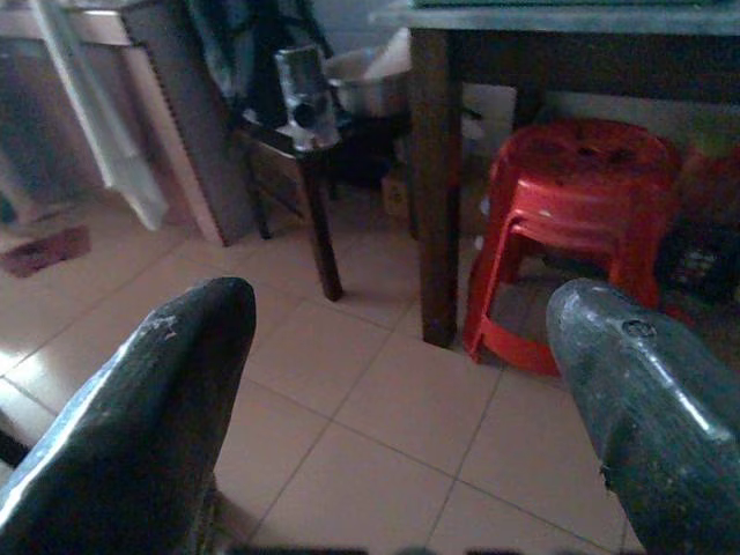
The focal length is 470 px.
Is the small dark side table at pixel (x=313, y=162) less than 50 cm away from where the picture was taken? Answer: Nope
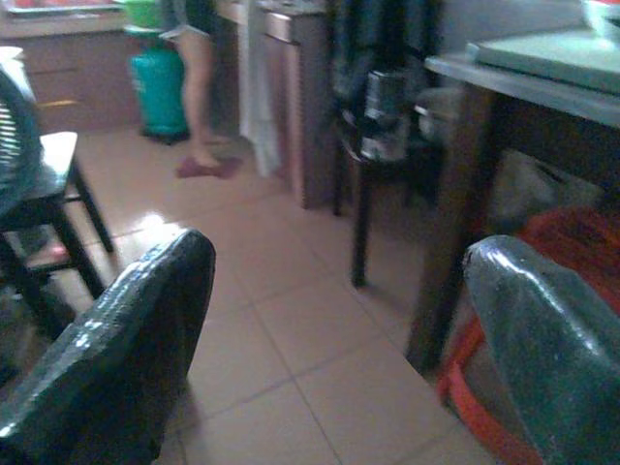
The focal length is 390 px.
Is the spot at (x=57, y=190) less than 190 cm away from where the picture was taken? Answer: Yep
